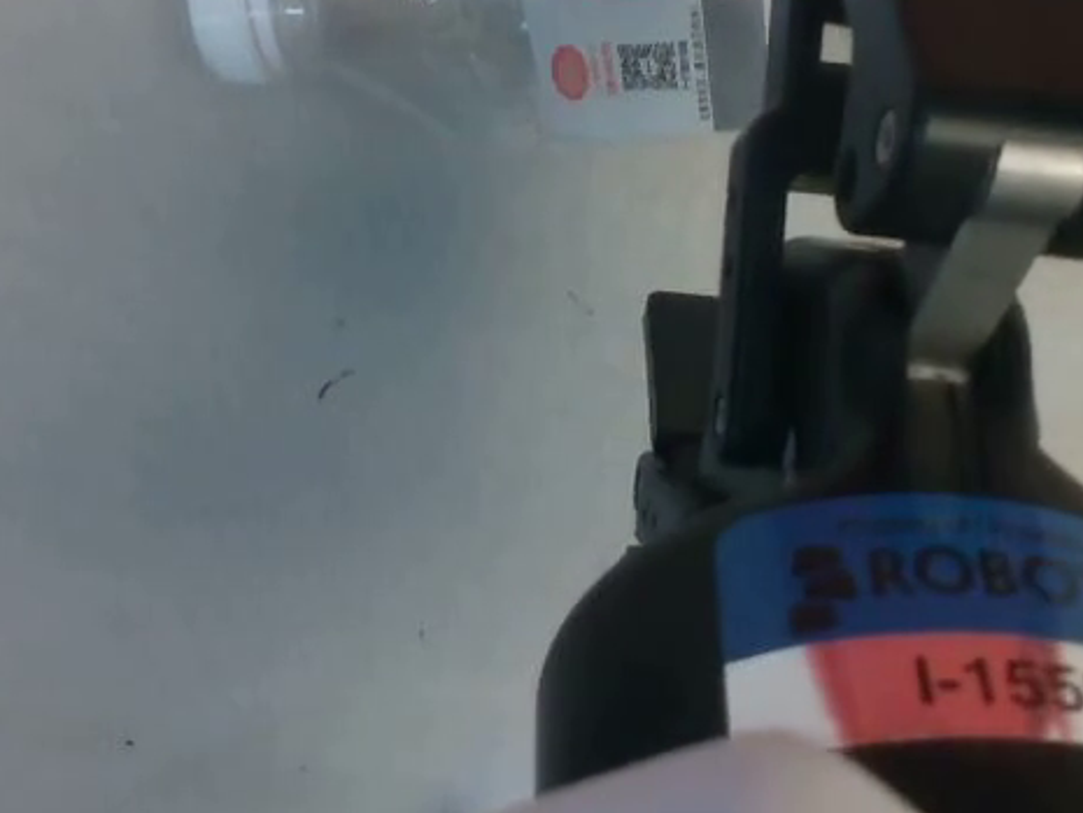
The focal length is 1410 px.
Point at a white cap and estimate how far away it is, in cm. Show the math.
Position in the image: (234, 10)
Endpoints: (190, 11), (274, 5)
Size in pixels = √((274 − 190)² + (11 − 5)²) = 84 px
Actual size ≈ 1.8 cm
Distance = focal length × actual size ÷ size in pixels = 1410 × 1.8 ÷ 84 = 30.2 cm
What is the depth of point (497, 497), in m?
0.448
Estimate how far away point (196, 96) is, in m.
0.346
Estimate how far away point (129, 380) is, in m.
0.409
